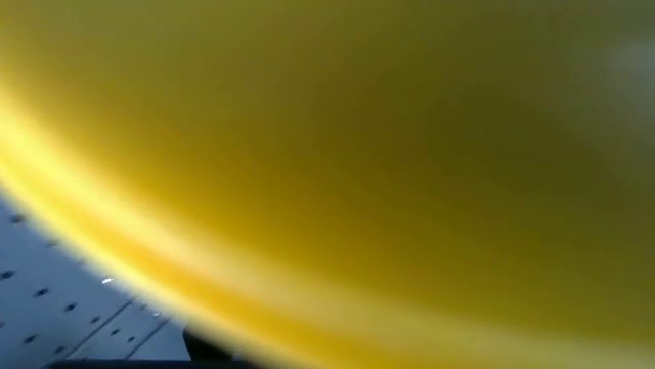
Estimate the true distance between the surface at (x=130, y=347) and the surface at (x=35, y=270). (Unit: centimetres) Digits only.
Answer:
10.0
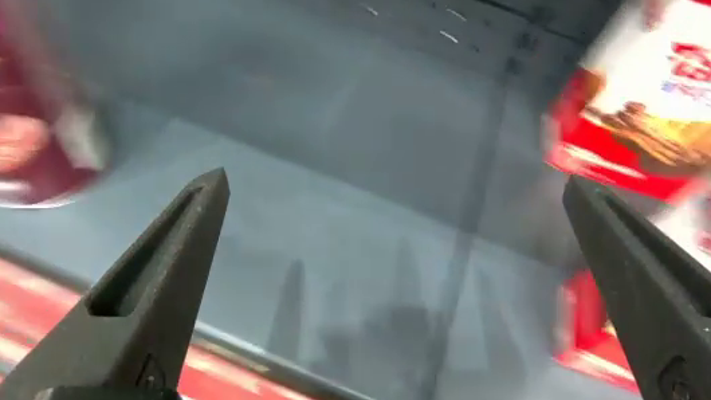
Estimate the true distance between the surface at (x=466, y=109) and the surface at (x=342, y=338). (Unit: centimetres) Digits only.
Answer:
22.3
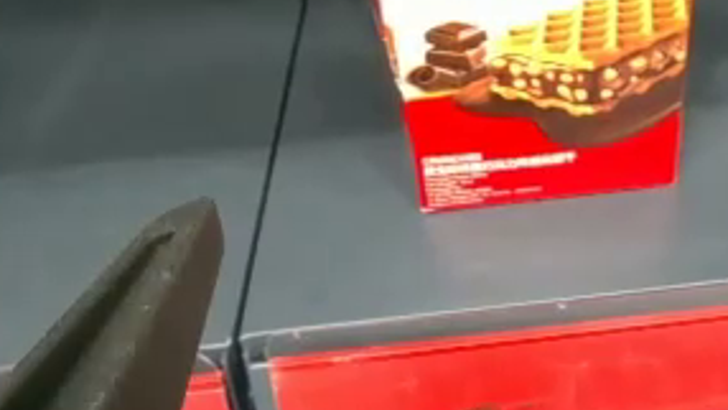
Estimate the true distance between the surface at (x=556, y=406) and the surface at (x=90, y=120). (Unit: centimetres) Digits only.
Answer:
26.3
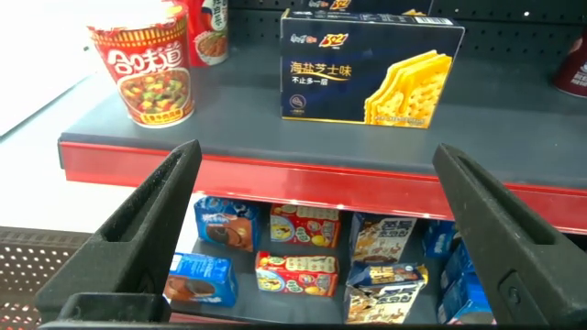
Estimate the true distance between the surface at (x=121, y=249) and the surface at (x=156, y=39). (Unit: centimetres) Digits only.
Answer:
20.7
